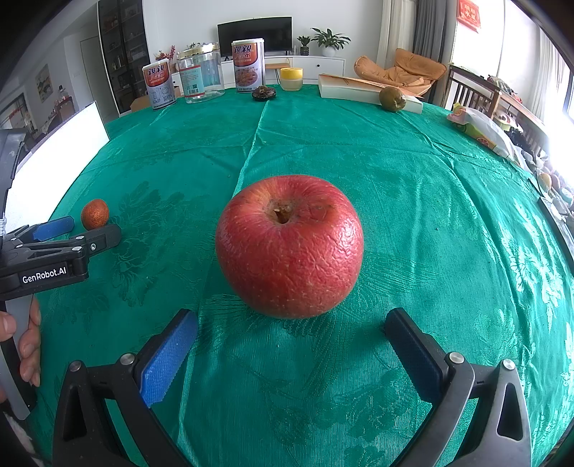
| the red apple @ (290, 234) grip opening | 6.0 cm |
| front-most of the red apple @ (290, 234), the kiwi @ (393, 101) | The red apple |
| range the red apple @ (290, 234) to the kiwi @ (393, 101) | 36.1 cm |
